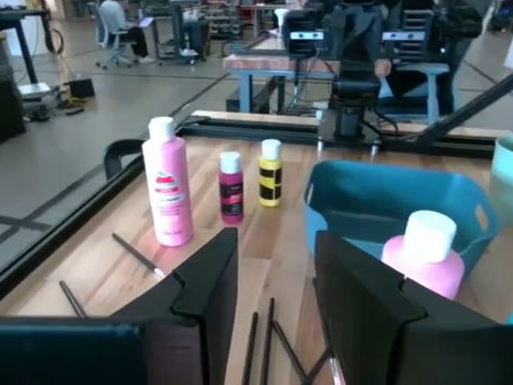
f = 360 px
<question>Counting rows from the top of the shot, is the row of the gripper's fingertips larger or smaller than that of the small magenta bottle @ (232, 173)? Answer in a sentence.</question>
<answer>The row number is larger for the gripper's fingertips.</answer>
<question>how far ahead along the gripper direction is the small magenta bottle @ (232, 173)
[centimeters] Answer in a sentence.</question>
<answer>For the fingertips to be even with the small magenta bottle @ (232, 173), the arm must advance 35.5 centimeters.</answer>
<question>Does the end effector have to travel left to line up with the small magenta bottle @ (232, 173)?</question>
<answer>yes</answer>
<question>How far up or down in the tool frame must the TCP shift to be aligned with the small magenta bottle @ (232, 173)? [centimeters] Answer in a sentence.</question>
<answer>The up/down offset of the small magenta bottle @ (232, 173) from the tool axis, in the tool frame, is 8.7 centimeters down.</answer>
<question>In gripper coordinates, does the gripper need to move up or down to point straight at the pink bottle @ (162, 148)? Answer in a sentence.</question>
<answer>In gripper coordinates, pointing straight at the pink bottle @ (162, 148) requires the gripper to move down.</answer>
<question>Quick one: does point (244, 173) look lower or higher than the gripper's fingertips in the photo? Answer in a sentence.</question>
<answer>Point (244, 173) is higher in the photo.</answer>
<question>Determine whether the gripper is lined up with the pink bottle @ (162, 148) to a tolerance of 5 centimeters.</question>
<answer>no</answer>
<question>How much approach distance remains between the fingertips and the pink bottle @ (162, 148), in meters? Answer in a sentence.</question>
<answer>The fingertips would draw even with the pink bottle @ (162, 148) after a forward move of 0.297 meters.</answer>
